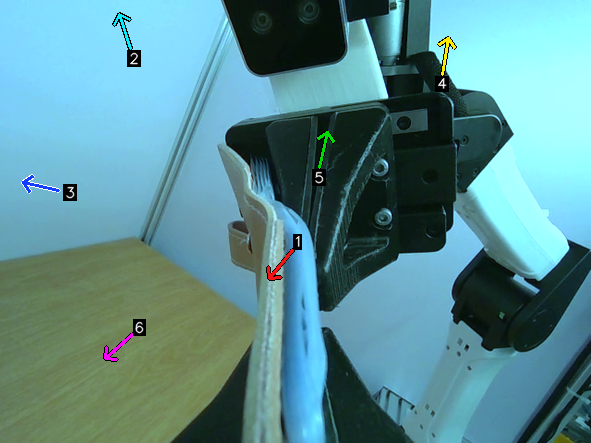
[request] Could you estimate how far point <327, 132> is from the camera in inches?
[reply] 6
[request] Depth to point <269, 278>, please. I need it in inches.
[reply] 3
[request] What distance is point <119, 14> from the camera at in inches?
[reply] 25
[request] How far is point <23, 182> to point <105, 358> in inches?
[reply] 14
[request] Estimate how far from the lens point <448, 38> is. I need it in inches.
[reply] 28
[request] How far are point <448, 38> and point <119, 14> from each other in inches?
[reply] 24
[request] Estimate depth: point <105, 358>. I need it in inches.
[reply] 22
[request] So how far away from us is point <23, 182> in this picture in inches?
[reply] 25
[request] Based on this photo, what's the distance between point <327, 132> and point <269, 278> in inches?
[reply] 3
